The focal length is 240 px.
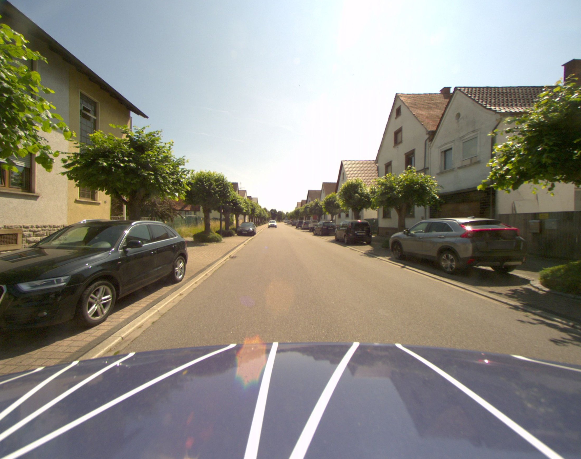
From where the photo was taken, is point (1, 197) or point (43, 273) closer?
point (43, 273)

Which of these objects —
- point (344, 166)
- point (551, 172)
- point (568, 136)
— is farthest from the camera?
point (344, 166)

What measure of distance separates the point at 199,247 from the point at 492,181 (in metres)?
13.6

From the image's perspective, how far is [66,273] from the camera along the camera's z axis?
3.15 metres

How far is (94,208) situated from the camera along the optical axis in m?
9.85

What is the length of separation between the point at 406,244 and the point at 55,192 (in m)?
13.0

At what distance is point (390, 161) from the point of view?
2159cm

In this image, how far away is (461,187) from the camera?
1369 cm

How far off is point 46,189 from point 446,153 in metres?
19.7

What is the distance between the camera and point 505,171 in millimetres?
6257

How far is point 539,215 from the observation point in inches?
448

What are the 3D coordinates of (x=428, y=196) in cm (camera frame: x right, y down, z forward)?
(649, -157, 1179)

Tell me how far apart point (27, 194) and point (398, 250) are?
518 inches

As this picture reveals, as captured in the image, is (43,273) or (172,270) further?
(172,270)

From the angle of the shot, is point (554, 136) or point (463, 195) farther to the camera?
point (463, 195)

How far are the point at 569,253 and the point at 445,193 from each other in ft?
21.9

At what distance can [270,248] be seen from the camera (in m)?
14.5

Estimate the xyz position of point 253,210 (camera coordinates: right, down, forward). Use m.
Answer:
(-5.86, -2.95, 36.05)

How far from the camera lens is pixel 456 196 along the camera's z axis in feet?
46.1

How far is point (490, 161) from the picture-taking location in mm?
11955

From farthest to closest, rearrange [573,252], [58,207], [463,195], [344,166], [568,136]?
[344,166]
[463,195]
[573,252]
[58,207]
[568,136]

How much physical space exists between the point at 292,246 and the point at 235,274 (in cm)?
790

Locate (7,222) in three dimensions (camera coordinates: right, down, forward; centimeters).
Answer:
(-836, -22, 650)
